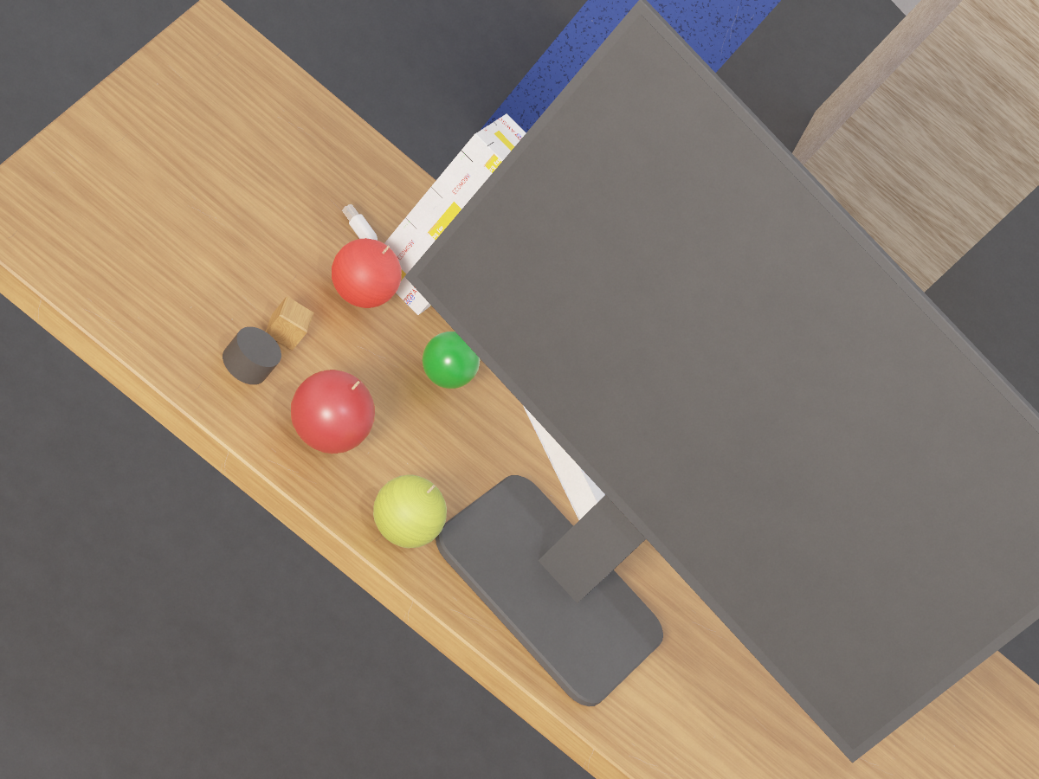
### What's the distance from my viewpoint to the plug? In m, please.
2.36

### How wide does the cap measure? In m, please.
0.05

### So how far away from us is the cap in this picture? In m, please.
2.12

### What's the range from the camera to the ball? In m, please.
2.26

